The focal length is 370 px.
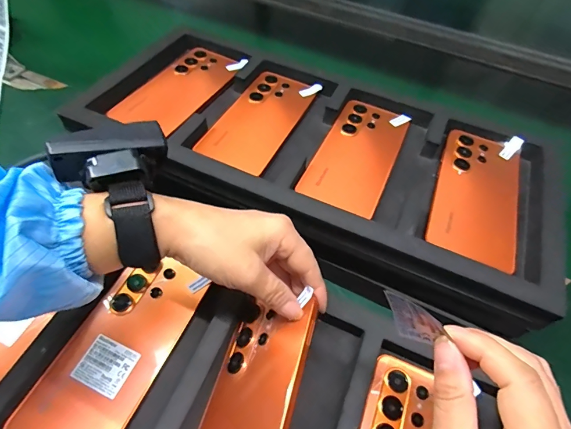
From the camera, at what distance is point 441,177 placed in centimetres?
37.4

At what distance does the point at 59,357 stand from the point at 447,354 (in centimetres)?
27.8

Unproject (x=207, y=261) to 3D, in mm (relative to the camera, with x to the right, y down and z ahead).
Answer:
(-50, 30, 233)

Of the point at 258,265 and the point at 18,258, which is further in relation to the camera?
the point at 258,265

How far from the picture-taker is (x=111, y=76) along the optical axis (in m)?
0.41

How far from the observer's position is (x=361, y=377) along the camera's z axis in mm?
281

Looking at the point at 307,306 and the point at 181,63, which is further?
the point at 181,63

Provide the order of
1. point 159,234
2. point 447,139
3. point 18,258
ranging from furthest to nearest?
point 447,139 > point 159,234 > point 18,258

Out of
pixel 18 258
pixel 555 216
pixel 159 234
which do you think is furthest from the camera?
pixel 555 216

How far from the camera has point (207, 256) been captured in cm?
23.1

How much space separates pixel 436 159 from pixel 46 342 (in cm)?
40.0

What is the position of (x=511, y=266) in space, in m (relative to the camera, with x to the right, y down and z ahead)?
(0.193, 0.044, 0.315)

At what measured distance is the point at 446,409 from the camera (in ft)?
0.58

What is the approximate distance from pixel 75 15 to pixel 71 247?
1004 mm

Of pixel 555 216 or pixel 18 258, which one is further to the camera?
pixel 555 216

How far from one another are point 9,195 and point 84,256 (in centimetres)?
5.0

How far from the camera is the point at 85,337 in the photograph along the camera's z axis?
0.29 metres

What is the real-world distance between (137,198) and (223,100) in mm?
247

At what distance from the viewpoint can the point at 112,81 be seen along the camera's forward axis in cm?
40.6

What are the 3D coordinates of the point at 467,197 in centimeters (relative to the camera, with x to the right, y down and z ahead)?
(17.8, -1.7, 36.0)

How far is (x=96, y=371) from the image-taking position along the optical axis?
0.912 ft

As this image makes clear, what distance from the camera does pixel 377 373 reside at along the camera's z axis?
29.0 cm

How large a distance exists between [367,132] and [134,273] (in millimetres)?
282
